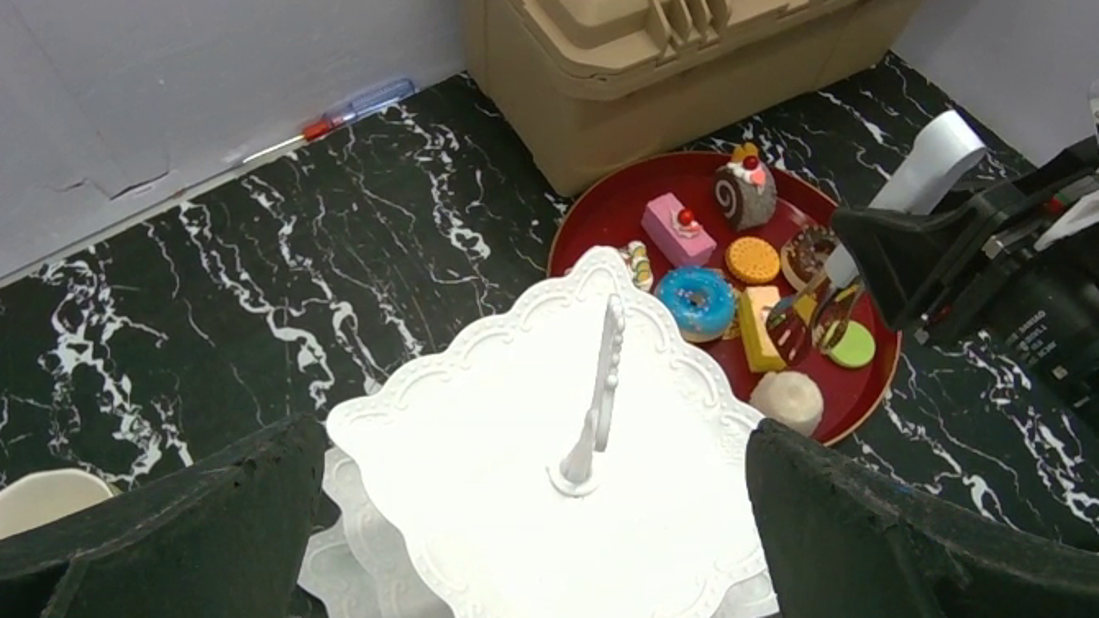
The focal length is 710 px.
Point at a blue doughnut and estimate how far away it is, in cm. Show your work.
Pixel: (693, 292)
Opposite edges: (679, 269), (721, 333)
Size in the image = √((721 − 679)² + (333 − 269)²) = 77 px
Actual size ≈ 6.4 cm
Distance from the camera = focal length × actual size / size in the image = 710 × 6.4 / 77 = 59.0 cm
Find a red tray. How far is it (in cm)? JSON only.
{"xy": [601, 223], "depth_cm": 64.5}
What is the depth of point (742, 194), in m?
0.625
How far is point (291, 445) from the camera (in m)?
0.131
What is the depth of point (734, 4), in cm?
51.8
